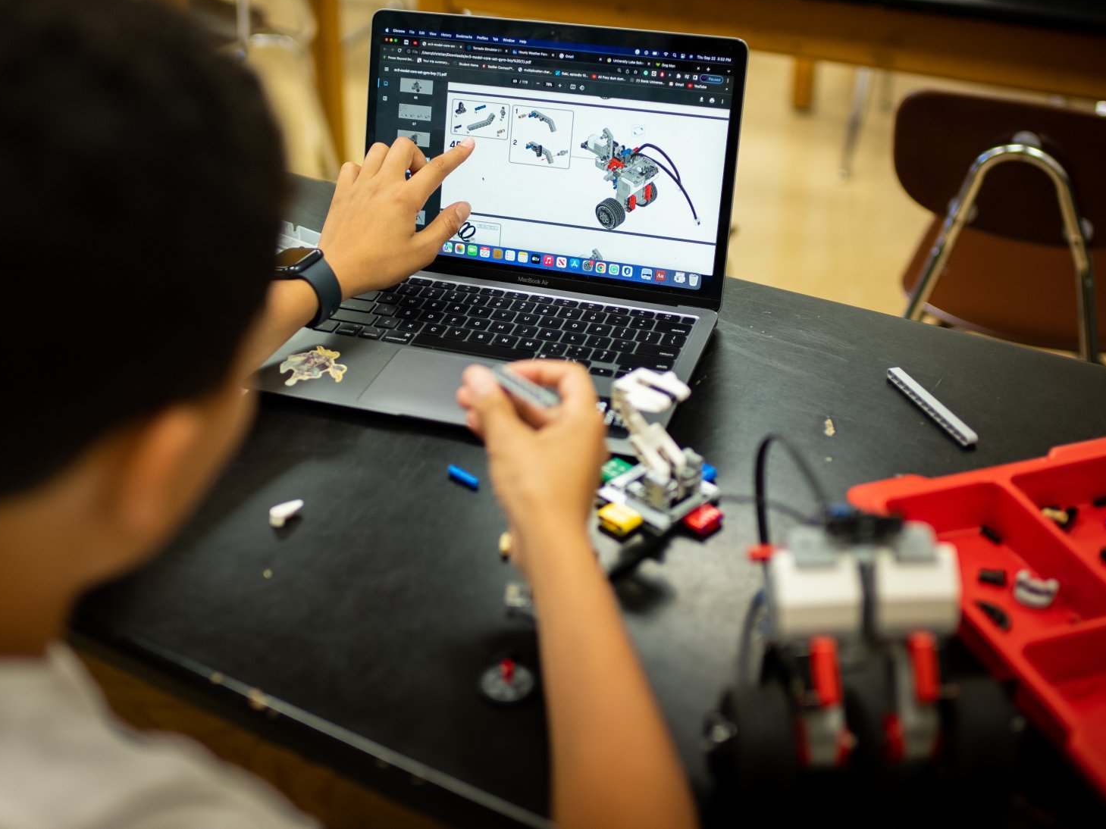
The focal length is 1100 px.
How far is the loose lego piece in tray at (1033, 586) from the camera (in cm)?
71.9
